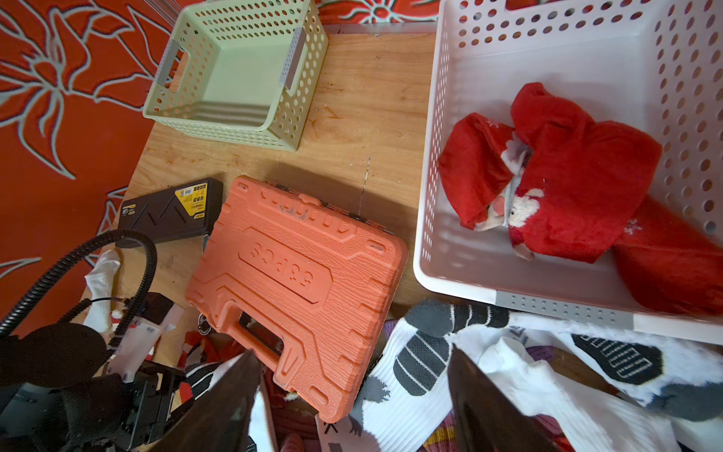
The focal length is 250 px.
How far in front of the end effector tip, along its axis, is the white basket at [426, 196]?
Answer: 16.4 cm
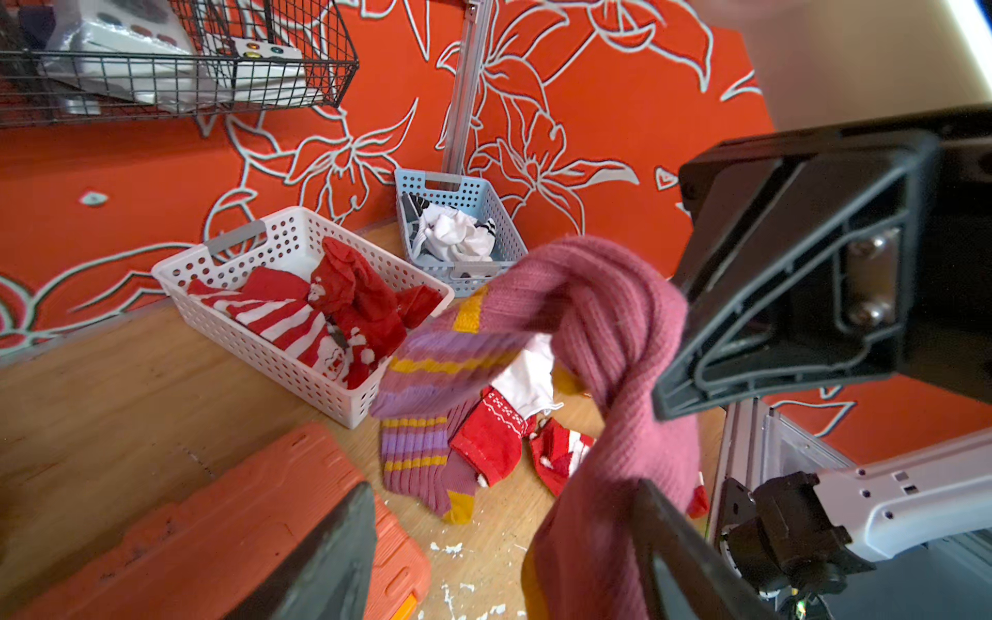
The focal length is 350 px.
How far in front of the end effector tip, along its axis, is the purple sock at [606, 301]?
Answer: 1.8 cm
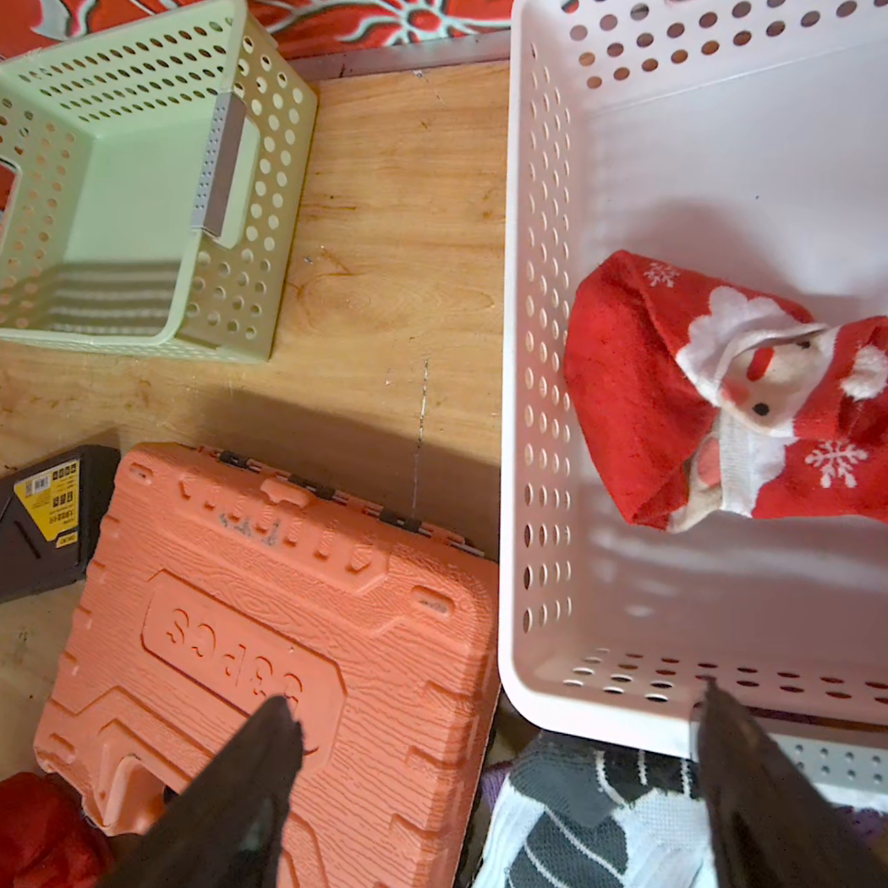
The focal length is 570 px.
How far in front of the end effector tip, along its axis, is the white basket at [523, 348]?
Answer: 15.7 cm
